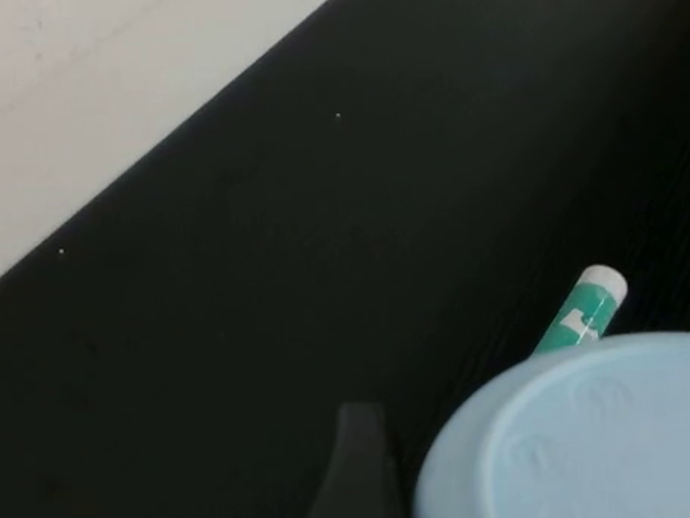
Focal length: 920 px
The spot at [383, 232] — depth?
A. 288 millimetres
B. 443 millimetres
Answer:
B
Find the depth of the spot at [208, 138].
A. 858 millimetres
B. 478 millimetres
Answer:
B
Of the two, the spot at [385, 370] and the spot at [267, 149], which one is farther back?
A. the spot at [267, 149]
B. the spot at [385, 370]
Answer:
A
I want to know how far the spot at [208, 138] is from the spot at [156, 290].
A. 201 millimetres
B. 283 millimetres
C. 142 millimetres
D. 101 millimetres
Answer:
D
How far into the scene is the spot at [164, 267], counting from the camera?
A. 423 millimetres
B. 250 millimetres
Answer:
A
